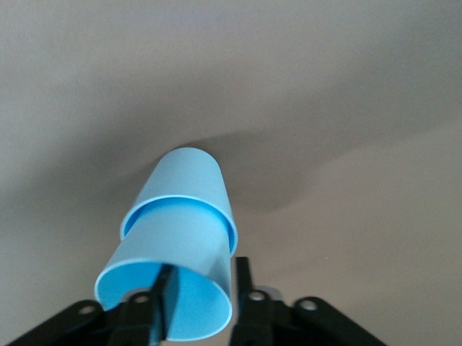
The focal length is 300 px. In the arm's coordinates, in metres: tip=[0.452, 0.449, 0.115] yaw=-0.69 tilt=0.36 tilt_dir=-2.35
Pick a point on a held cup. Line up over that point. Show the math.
Held cup: at (180, 265)
Spot straight below the gripper: (217, 170)
Offset right in the image ≈ -0.010 m
Offset up in the image ≈ 0.025 m, after correcting for the viewing angle (in raw pixels, the point is below the landing spot)
Image right, in the arm's axes = (cos(yaw), sin(yaw)) = (cos(-0.69), sin(-0.69)) = (0.771, -0.637)
Image up, in the arm's axes = (-sin(yaw), cos(yaw)) = (0.637, 0.771)
Move = offset right × image right + offset up × image up = -0.010 × (0.771, -0.637) + 0.025 × (0.637, 0.771) = (0.008, 0.026) m
Target = tip + move = (0.452, 0.449) + (0.008, 0.026) = (0.460, 0.475) m
Distance to move = √(0.008² + 0.026²) = 0.027 m
Lined up to begin with (within 0.02 m)? 0.027 ≥ 0.02, so no
